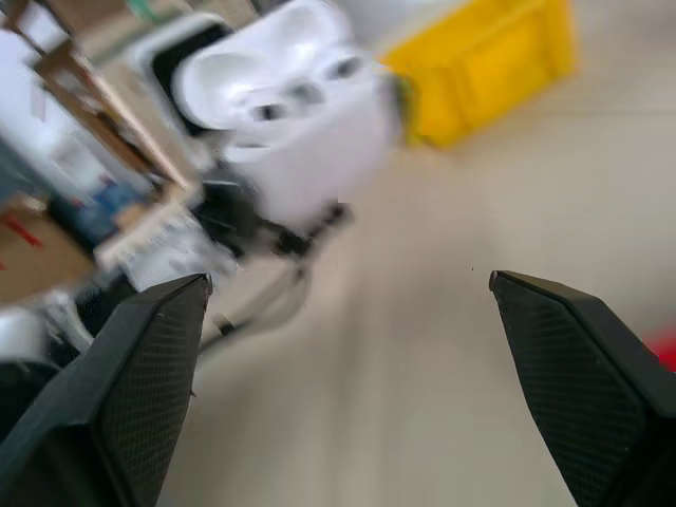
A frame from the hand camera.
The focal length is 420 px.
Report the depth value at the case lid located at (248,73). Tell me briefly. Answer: 16.0 cm.
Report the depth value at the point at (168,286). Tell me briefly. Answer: 9.1 cm.
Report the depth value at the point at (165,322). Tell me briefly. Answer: 7.3 cm.
